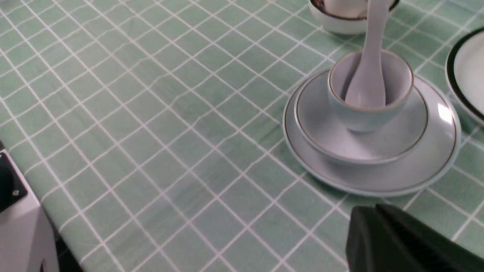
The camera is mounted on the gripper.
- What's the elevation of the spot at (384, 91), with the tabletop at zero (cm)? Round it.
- about 6 cm
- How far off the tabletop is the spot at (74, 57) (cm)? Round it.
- about 0 cm
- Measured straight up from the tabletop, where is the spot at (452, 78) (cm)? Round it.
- about 2 cm
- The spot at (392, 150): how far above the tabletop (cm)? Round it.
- about 3 cm
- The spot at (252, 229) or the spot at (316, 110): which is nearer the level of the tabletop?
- the spot at (252, 229)
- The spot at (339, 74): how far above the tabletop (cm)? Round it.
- about 8 cm
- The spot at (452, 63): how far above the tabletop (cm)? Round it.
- about 2 cm
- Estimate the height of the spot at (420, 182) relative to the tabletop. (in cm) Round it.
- about 2 cm
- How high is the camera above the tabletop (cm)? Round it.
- about 34 cm
